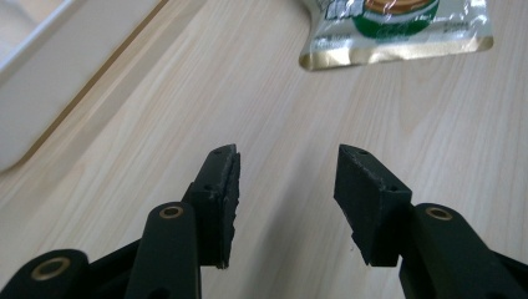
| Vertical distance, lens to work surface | 14.5 cm |
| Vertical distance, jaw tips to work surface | 3.8 cm |
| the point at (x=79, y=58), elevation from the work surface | 2.4 cm |
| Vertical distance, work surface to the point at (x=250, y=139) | 0.0 cm |
